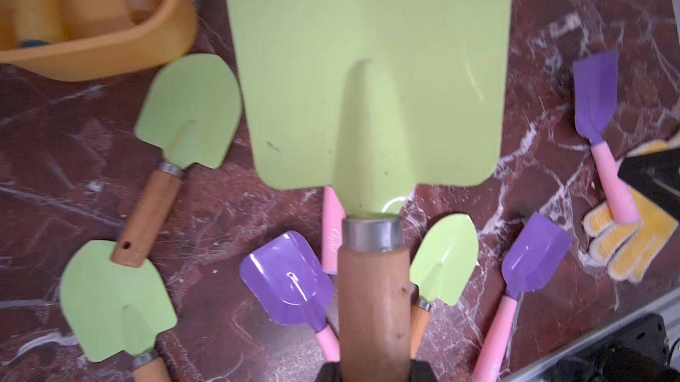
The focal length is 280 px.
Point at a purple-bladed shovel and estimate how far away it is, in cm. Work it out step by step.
Location: (595, 69)
Endpoints: (591, 56), (614, 219)
Size in pixels = √((614 − 591)² + (219 − 56)²) = 165 px
Actual size ≈ 19.5 cm
Depth = focal length × actual size ÷ size in pixels = 280 × 19.5 ÷ 165 = 33.1 cm
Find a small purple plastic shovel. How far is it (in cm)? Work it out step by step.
Location: (537, 251)
Endpoints: (473, 371), (553, 222)
Size in pixels = √((553 − 473)² + (371 − 222)²) = 169 px
Actual size ≈ 19.4 cm
Depth = focal length × actual size ÷ size in pixels = 280 × 19.4 ÷ 169 = 32.1 cm
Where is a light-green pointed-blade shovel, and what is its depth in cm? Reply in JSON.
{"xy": [117, 308], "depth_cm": 25.3}
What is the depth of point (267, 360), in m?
0.29
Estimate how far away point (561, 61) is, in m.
0.35
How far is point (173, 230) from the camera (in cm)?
26.4
